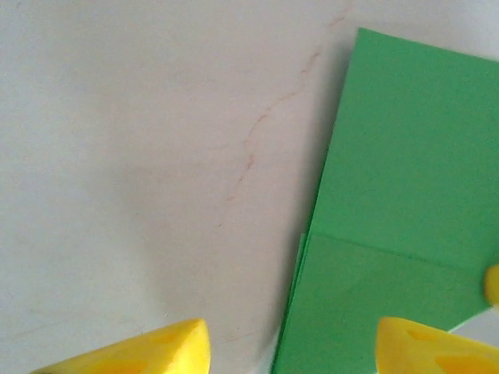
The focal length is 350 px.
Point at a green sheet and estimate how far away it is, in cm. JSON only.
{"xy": [429, 186], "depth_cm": 16.1}
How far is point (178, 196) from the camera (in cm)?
14.3
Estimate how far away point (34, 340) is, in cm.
12.3
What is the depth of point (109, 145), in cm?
13.1
